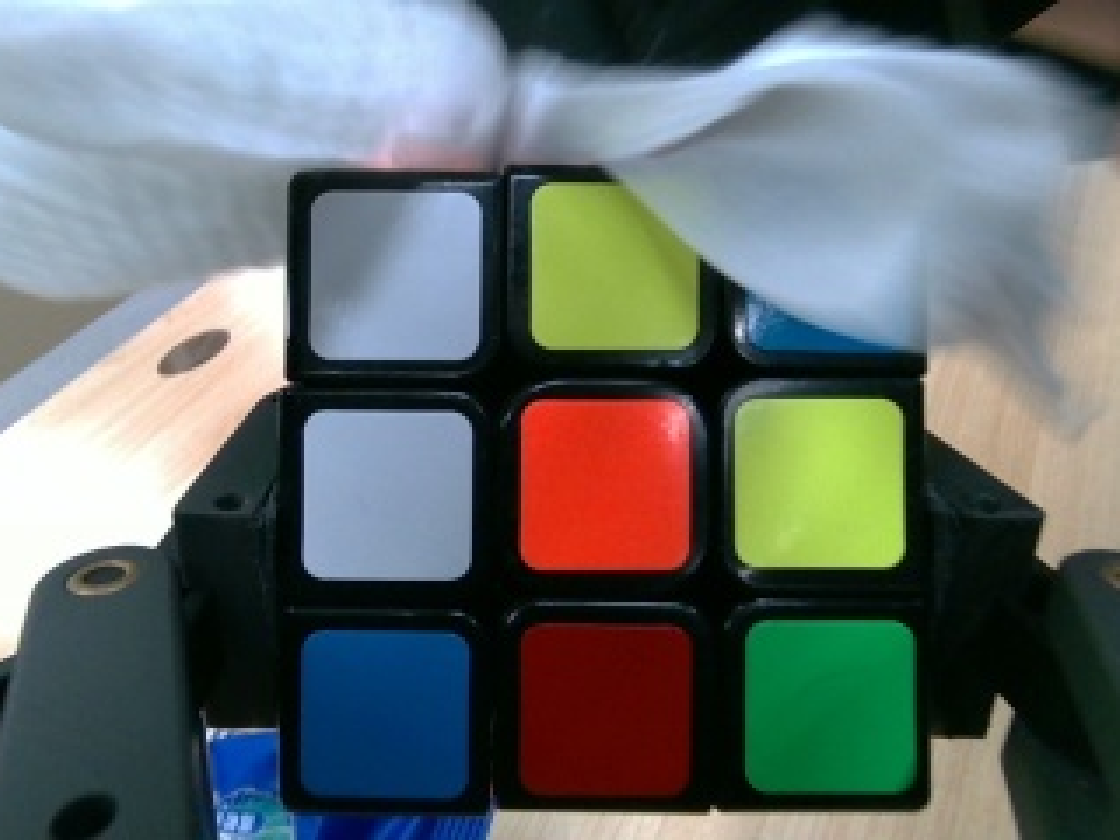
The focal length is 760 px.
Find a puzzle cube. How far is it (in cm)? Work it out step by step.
Location: (603, 509)
Endpoints: (278, 490), (918, 490)
Size in the image = 918 − 278 = 640 px
Actual size ≈ 6.0 cm
Distance = focal length × actual size ÷ size in the image = 760 × 6.0 ÷ 640 = 7.1 cm
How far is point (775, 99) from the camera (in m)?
0.066
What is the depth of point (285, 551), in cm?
7.2
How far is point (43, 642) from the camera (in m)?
0.061
